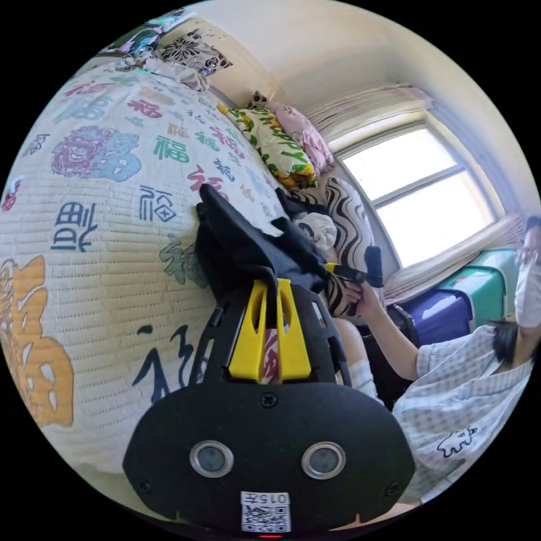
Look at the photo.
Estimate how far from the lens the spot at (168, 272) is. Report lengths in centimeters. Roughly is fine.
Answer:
18 cm
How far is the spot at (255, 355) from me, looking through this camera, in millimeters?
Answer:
68 mm
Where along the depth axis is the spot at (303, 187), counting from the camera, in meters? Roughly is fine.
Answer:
1.21 m
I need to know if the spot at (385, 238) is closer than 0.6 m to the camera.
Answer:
no
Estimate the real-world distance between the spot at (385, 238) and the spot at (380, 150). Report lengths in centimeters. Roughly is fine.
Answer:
125 cm
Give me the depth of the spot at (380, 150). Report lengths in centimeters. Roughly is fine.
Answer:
128 cm
